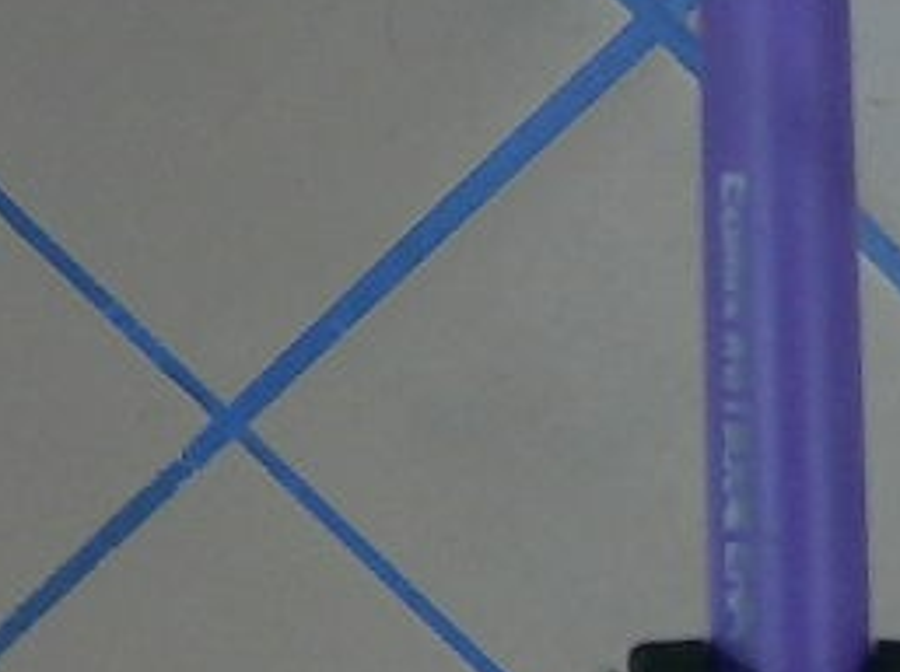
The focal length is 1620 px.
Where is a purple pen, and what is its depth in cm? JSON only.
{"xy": [789, 586], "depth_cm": 14.6}
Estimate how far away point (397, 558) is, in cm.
58.9
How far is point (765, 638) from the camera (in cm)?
14.6
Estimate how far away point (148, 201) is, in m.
0.55
